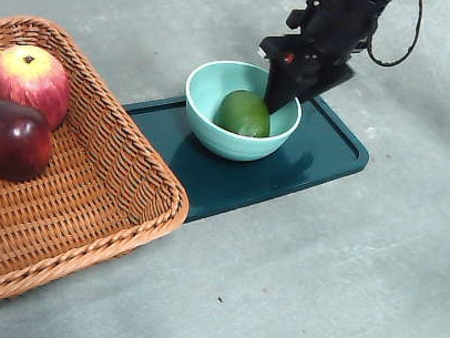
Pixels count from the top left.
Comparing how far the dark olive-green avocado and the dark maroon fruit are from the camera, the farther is the dark olive-green avocado.
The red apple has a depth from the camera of 43.0 cm.
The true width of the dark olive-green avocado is 5.4 cm.
